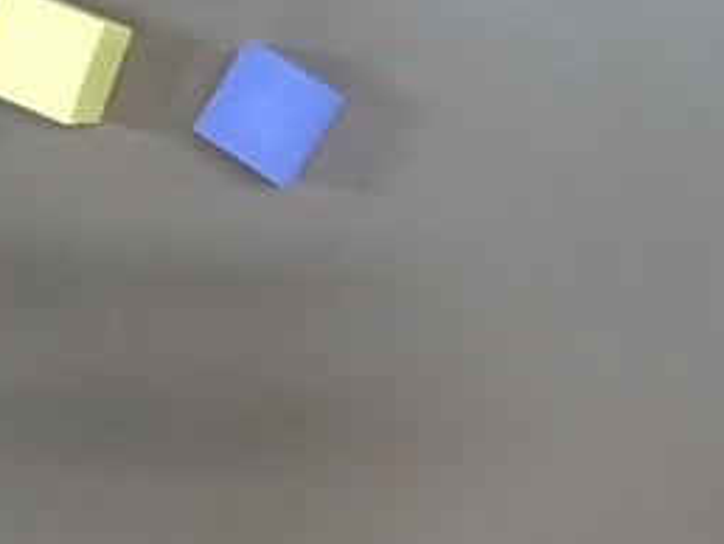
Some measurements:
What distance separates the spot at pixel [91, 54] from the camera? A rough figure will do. I'd estimate 601 mm.
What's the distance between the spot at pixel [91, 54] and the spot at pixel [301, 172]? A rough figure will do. Estimated: 141 mm.
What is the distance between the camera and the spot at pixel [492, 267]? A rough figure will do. Roughly 667 mm.
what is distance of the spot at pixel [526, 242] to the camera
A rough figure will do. Roughly 663 mm.
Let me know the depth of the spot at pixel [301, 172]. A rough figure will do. Estimated at 665 mm.
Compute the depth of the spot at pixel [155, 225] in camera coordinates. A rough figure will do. About 678 mm from the camera.
